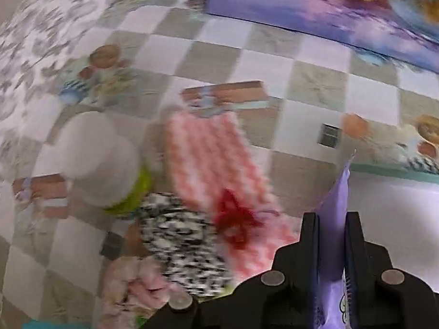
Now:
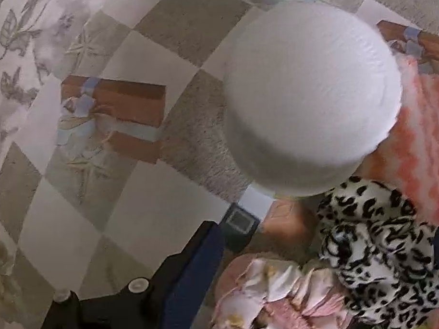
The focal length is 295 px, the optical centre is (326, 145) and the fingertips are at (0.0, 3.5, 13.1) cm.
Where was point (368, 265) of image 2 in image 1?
[155, 241]
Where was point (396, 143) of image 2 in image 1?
[176, 167]
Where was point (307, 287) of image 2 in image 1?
[144, 270]
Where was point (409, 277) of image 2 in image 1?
[189, 247]
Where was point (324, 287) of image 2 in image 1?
[153, 268]
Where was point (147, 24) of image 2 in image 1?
[51, 138]
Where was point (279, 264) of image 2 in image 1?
[129, 259]
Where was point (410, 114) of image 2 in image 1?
[179, 148]
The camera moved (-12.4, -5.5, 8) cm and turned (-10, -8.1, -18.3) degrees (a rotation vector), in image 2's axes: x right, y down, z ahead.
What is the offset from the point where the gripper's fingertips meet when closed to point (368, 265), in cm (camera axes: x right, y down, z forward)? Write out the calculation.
Same point in image 1: (155, 241)
Lens distortion: too large to triangulate
Depth: about 12.0 cm
Right of the camera: about 1.8 cm
Down from the camera: about 5.2 cm
Offset = (right, down, depth) - fingertips = (1.8, 5.2, 12.0) - (0.0, 3.5, 13.1) = (1.8, 1.7, -1.1) cm
Between the fingers? maybe
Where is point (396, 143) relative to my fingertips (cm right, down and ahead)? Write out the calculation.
Same point in image 1: (176, 167)
Lens distortion: too large to triangulate
Depth: about 15.3 cm
Right of the camera = (x - centre x) * depth / focal length = (396 - 326) * 15.3 / 295 = 3.6 cm
Down from the camera = (y - centre y) * depth / focal length = (143 - 145) * 15.3 / 295 = -0.1 cm
Offset = (right, down, depth) - fingertips = (3.6, -0.1, 15.3) - (0.0, 3.5, 13.1) = (3.6, -3.6, 2.2) cm
Between the fingers? no
